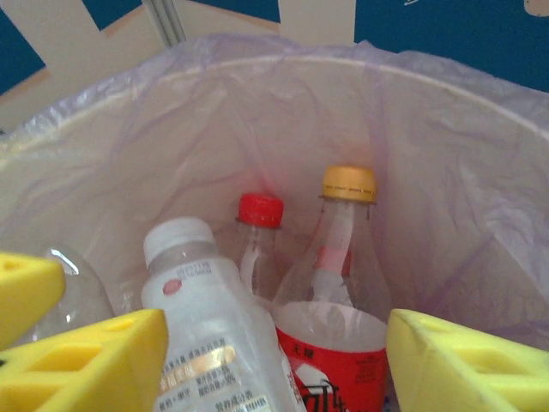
Question: Out of the pale-labelled bottle at x=206, y=326 and the red-capped bottle at x=260, y=232, which is closer in?
Answer: the pale-labelled bottle

Question: The bin at x=446, y=172 or point x=172, y=233: which one is farther away from the camera?
Answer: point x=172, y=233

Question: What's the camera's distance to point x=233, y=63?
Answer: 16.1 centimeters

Question: Now find how far the red-capped bottle at x=260, y=232 is from point x=490, y=172.
Answer: 13.2 centimeters

Question: For the log: distance between the pale-labelled bottle at x=206, y=326 and the bin at x=446, y=172?
Answer: 13.3 centimeters

Question: Could you estimate how far point x=493, y=47 is from the camera?
Answer: 34.9 centimeters

Question: Given point x=490, y=172 and point x=45, y=292, return the one farther from the camera.
Answer: point x=490, y=172

Question: Identify whichever of point x=497, y=214 and point x=48, y=82 lies farther from the camera.
Answer: point x=48, y=82

